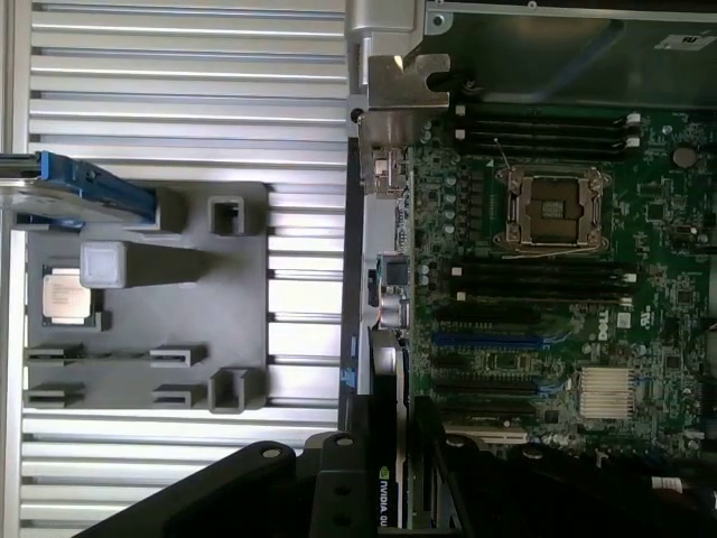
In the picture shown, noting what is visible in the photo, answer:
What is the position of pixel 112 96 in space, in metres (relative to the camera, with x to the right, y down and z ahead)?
(-0.228, -0.163, 0.405)

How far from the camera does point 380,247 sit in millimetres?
241

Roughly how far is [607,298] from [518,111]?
0.18 meters

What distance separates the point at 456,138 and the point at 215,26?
24.5cm

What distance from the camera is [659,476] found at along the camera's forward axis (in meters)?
0.36

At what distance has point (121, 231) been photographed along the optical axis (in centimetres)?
39.8

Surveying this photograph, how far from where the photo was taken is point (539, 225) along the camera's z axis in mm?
381

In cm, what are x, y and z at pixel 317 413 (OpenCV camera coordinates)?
(-3.8, 12.8, 40.8)

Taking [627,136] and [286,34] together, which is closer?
[627,136]

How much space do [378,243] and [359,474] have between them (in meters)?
0.16

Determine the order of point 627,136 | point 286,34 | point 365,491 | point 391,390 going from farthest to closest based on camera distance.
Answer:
point 286,34 > point 627,136 > point 391,390 > point 365,491

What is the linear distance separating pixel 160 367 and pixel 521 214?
33.7 cm

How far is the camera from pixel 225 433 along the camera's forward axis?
1.342ft

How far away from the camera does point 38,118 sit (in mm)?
405

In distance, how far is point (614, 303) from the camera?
0.37 metres

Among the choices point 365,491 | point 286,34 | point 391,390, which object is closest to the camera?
point 365,491

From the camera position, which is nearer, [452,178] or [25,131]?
[452,178]

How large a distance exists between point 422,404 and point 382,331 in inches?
1.20

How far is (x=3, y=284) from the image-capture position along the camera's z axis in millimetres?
407

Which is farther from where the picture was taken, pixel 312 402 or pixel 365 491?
pixel 312 402

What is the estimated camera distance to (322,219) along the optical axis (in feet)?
1.33

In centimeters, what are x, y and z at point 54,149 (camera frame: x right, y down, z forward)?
(-28.2, -11.5, 40.5)

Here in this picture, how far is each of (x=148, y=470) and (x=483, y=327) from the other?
335 mm
